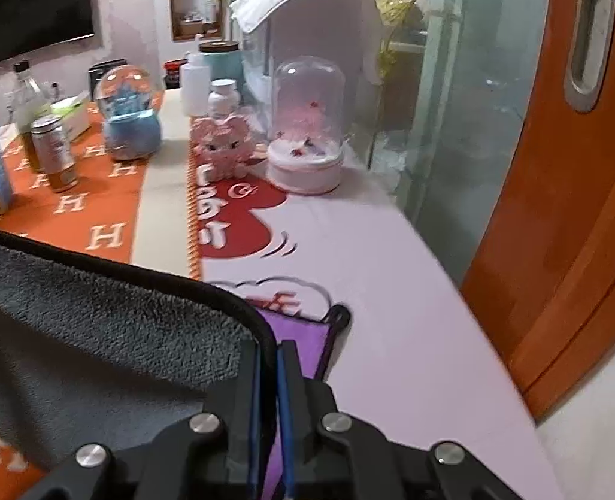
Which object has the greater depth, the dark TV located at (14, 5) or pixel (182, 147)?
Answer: It's the dark TV located at (14, 5).
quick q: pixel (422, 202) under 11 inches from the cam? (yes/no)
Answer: No.
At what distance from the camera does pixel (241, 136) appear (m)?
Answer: About 0.484 meters from the camera.
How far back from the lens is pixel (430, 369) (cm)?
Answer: Maybe 29.3 centimeters.
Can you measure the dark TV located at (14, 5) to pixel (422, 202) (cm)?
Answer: About 230.6 centimeters, straight-line.
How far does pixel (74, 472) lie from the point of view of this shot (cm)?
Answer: The depth is 5.2 centimeters.
